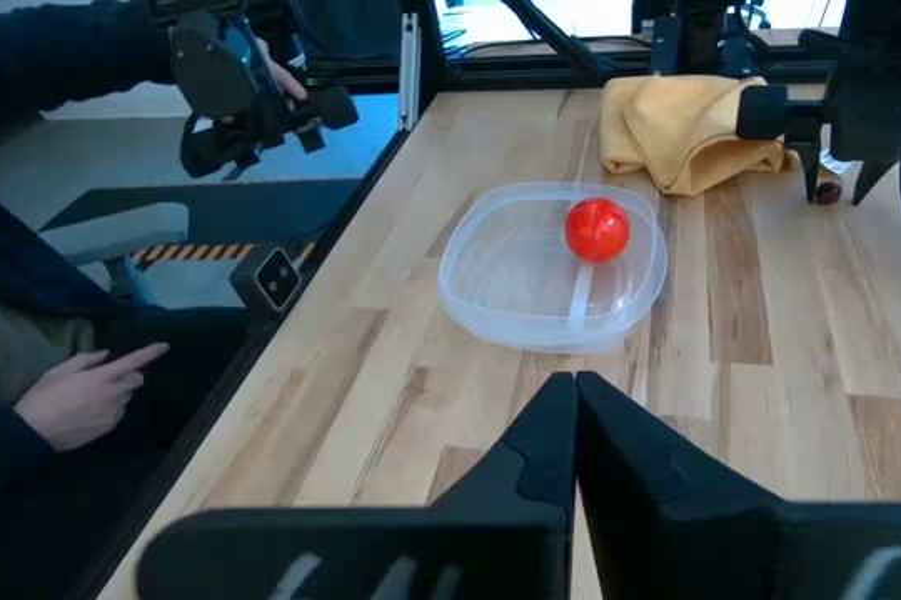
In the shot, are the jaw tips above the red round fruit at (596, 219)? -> No.
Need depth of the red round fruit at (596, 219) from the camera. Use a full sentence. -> The red round fruit at (596, 219) has a depth from the camera of 45.8 centimetres.
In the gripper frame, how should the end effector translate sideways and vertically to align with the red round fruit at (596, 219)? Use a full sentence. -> To line the gripper up with the red round fruit at (596, 219) in its own frame, it should move 4.8 centimetres right and 4.1 centimetres down.
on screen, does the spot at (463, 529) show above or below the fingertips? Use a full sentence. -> In the 2D image, the spot at (463, 529) is below the fingertips.
